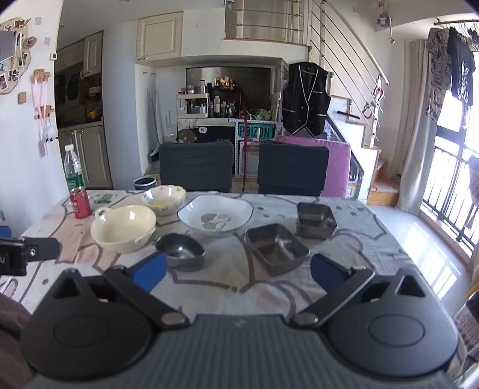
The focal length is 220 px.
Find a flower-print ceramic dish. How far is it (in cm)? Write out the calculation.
Position in the image: (213, 215)
Edge pixels: (181, 209), (248, 221)
Size in pixels = √((248 - 181)² + (221 - 209)²) = 68 px
Physical size ≈ 19.4 cm
Distance = focal length · physical size / size in pixels = 220 · 19.4 / 68 = 62.8 cm
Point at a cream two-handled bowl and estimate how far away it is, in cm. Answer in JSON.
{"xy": [122, 230], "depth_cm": 54.0}
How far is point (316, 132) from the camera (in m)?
1.968
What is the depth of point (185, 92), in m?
2.018
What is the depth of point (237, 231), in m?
0.561
